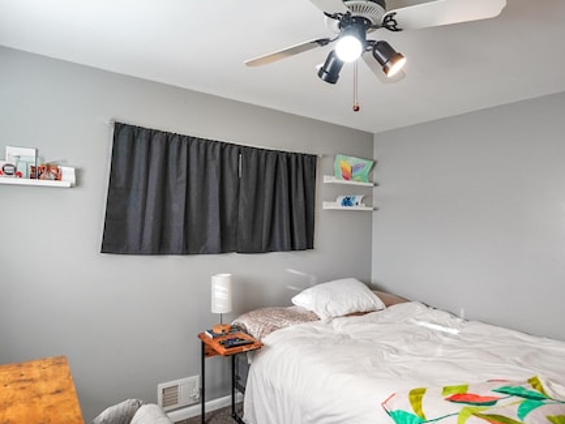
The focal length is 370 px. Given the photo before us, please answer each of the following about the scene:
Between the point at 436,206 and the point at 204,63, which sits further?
the point at 436,206

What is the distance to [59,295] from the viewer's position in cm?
243

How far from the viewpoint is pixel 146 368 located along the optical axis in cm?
269

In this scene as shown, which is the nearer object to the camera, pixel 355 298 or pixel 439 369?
pixel 439 369

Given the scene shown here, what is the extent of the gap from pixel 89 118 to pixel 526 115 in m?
3.17

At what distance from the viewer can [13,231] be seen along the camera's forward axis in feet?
7.63

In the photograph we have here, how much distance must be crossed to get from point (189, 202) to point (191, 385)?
1.39 m

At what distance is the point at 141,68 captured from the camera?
8.45 ft

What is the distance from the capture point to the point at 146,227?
2.67 metres

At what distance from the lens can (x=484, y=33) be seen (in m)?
1.88

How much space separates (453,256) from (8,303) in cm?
328

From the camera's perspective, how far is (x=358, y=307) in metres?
3.05

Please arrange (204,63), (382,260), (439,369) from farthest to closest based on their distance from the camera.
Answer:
(382,260)
(204,63)
(439,369)

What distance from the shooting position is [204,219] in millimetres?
2952

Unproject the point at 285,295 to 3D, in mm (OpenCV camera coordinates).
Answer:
(34, 761, 3332)

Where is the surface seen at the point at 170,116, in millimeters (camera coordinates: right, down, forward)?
(-818, -700, 2850)

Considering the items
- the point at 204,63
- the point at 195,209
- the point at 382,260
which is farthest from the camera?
the point at 382,260

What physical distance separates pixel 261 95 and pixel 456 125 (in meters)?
1.76

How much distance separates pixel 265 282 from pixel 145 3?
219 centimetres

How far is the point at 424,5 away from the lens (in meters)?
1.33

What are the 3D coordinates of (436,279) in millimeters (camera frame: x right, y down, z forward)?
(1451, 639, 3341)

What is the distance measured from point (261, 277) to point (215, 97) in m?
1.53

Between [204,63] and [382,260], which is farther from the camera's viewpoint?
[382,260]
